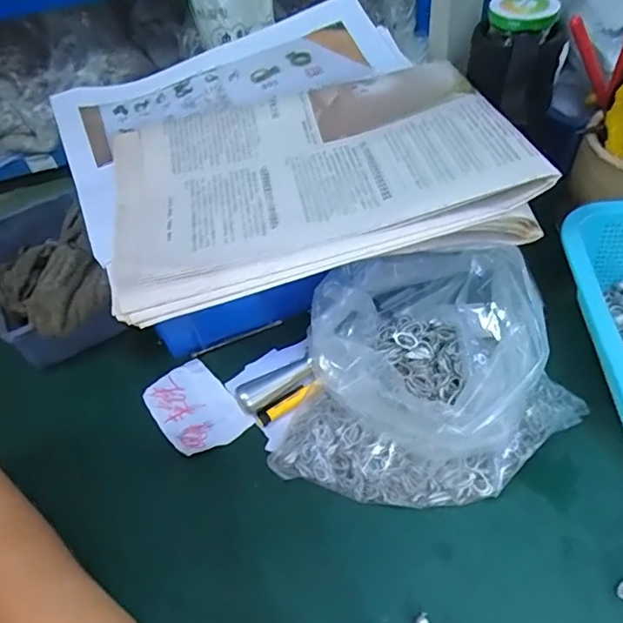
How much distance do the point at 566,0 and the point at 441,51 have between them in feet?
0.525

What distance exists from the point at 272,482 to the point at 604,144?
34.0cm

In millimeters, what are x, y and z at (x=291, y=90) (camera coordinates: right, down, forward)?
(-17, -186, 459)

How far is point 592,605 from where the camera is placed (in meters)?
0.298

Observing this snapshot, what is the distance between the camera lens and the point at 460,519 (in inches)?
12.93

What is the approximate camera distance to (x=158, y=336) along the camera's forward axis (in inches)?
17.20

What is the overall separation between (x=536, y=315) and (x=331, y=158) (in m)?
0.176

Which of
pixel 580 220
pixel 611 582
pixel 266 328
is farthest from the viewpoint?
pixel 266 328

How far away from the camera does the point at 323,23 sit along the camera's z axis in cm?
49.3

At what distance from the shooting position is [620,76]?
354 millimetres

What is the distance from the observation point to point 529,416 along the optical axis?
1.149 ft

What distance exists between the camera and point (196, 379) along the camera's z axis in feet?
1.351

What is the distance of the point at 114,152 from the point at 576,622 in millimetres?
453

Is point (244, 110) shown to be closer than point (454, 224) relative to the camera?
No

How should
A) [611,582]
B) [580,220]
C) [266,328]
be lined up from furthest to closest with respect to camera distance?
1. [266,328]
2. [580,220]
3. [611,582]

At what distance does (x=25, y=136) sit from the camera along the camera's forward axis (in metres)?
2.147

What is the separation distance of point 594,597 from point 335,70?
1.384 ft

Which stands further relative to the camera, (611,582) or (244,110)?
(244,110)

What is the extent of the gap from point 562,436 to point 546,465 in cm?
2.5

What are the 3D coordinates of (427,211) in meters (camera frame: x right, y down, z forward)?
(0.071, -0.062, 0.336)

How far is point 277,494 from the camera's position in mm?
353

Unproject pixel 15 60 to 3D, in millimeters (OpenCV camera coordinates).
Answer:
(-1295, -1097, 2388)

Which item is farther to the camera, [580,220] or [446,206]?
[580,220]
